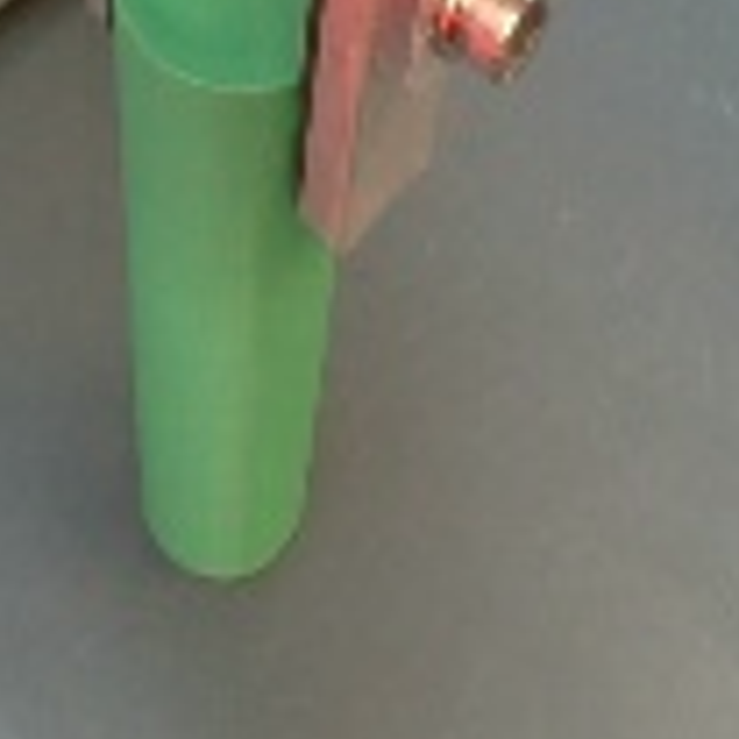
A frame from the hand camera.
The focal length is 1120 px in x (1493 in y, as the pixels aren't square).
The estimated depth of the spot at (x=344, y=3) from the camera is 11.9 cm.
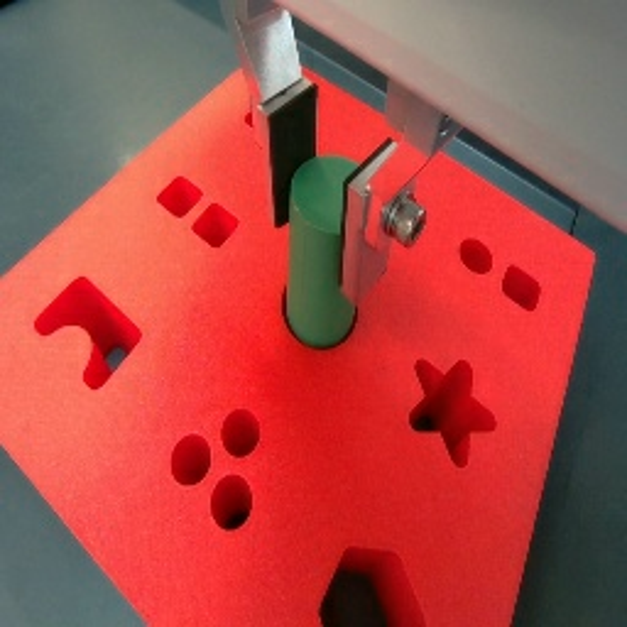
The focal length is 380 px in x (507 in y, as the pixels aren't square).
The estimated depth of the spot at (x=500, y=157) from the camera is 31.5 cm.
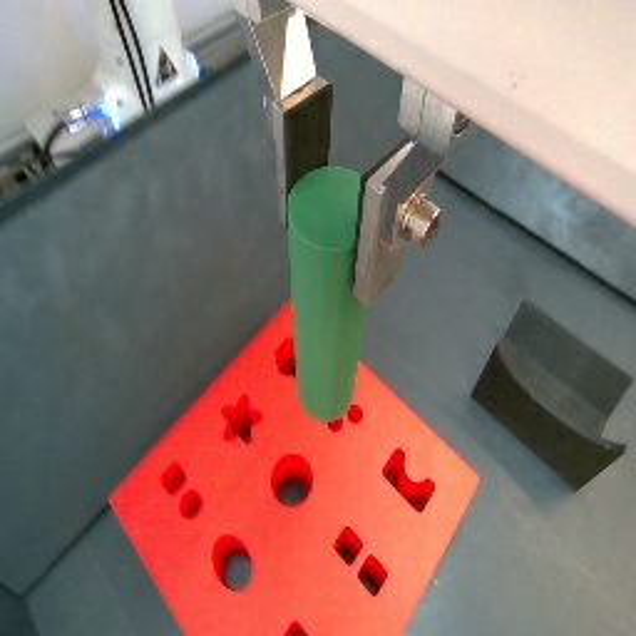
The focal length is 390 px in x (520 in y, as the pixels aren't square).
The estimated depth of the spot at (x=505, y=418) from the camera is 40.9 cm.
